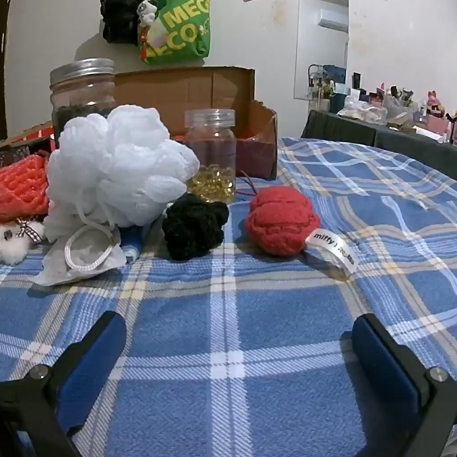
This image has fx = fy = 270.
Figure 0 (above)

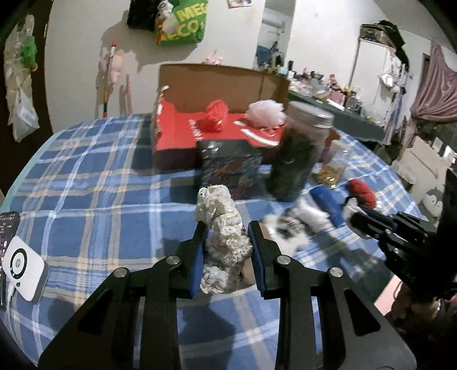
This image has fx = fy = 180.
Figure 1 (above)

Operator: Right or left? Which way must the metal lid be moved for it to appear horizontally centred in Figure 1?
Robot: left
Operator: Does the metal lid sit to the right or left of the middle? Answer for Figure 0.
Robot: left
